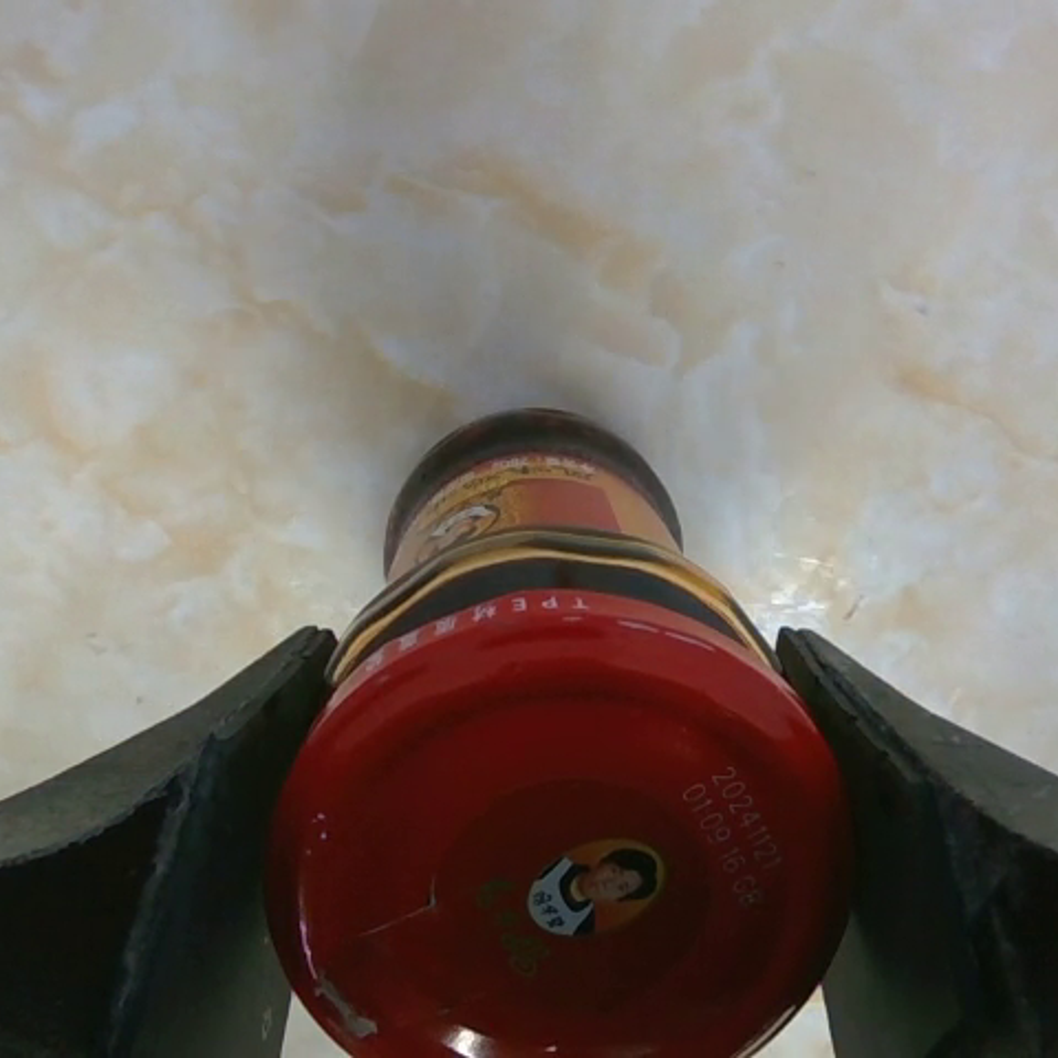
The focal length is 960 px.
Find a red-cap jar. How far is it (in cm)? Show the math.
Position in the image: (558, 838)
Endpoints: (311, 733), (818, 733)
Size in pixels = 818 - 311 = 507 px
Real size ≈ 5.4 cm
Depth = focal length · real size / size in pixels = 960 · 5.4 / 507 = 10.2 cm
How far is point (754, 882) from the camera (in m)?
0.101
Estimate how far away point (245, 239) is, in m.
0.209
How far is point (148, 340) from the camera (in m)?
0.213
